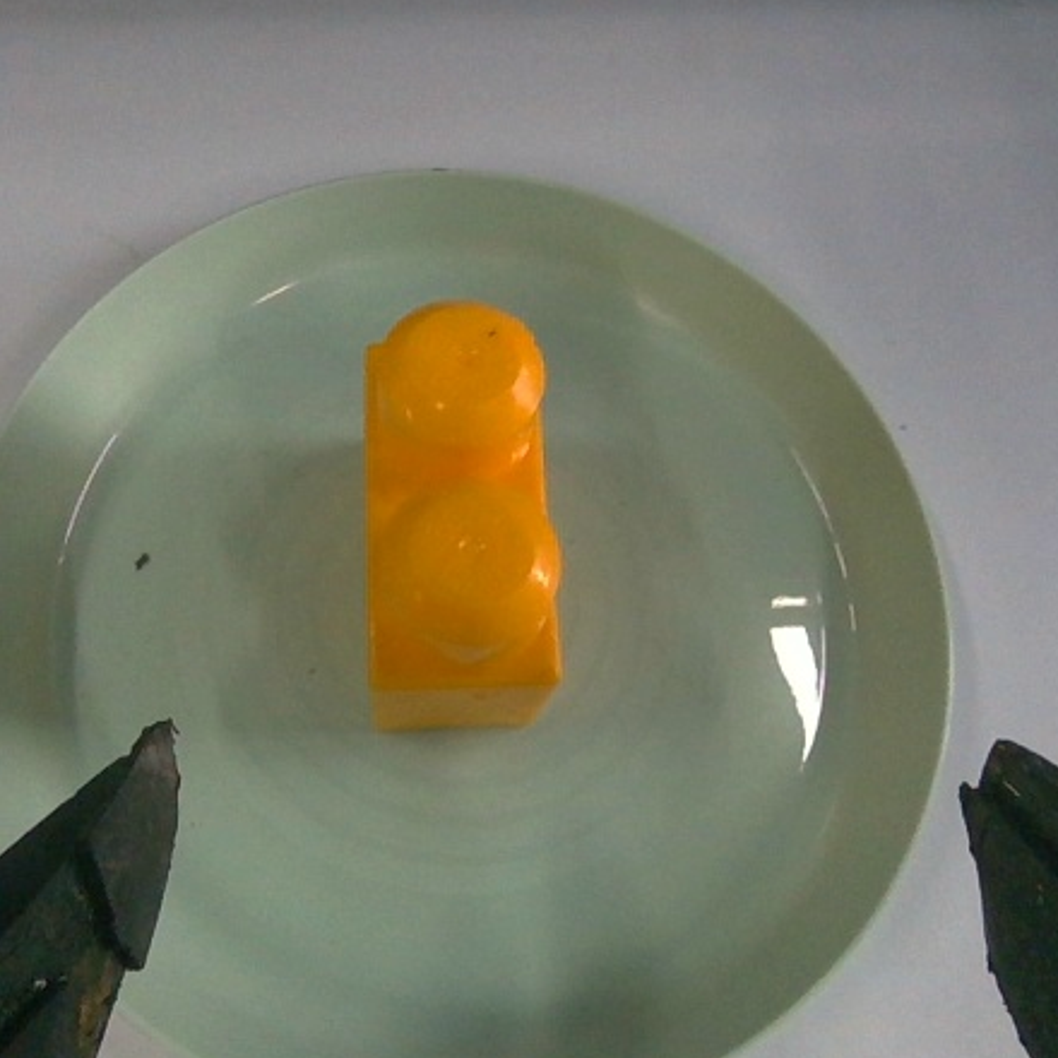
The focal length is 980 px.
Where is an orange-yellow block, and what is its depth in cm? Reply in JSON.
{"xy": [460, 518], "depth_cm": 14.5}
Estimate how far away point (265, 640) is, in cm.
19.1
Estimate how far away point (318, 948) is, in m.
0.17
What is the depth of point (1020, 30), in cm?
28.1
